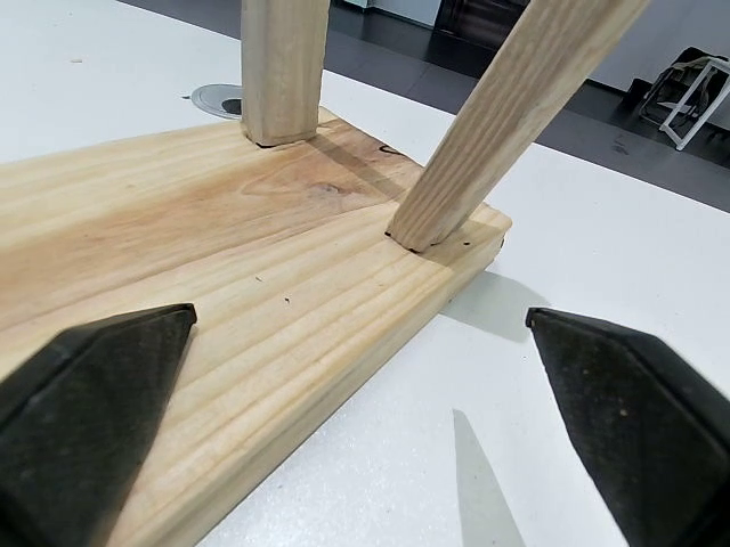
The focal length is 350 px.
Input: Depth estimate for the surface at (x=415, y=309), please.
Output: Looks like 0.125 metres.
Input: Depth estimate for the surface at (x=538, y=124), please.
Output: Looks like 0.112 metres.
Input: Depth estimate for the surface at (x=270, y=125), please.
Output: Looks like 0.175 metres.
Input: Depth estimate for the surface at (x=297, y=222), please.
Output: Looks like 0.142 metres.
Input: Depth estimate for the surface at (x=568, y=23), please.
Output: Looks like 0.090 metres.
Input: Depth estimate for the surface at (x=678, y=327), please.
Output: Looks like 0.190 metres.
